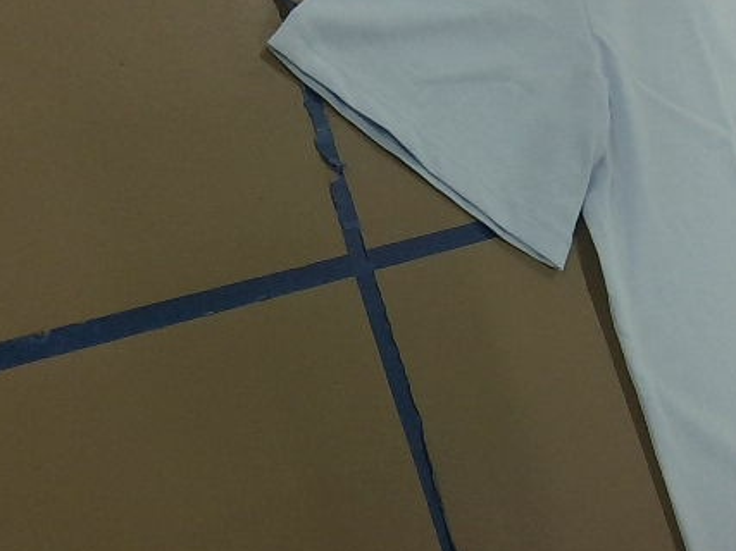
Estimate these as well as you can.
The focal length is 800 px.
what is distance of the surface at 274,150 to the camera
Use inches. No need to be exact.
That's 14 in.

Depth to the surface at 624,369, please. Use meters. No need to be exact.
About 0.41 m from the camera.

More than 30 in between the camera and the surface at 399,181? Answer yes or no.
no

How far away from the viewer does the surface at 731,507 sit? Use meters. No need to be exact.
The depth is 0.42 m.

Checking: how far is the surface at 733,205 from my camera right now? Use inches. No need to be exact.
18 in, roughly.

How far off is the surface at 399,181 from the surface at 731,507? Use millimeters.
Around 243 mm, point to point.

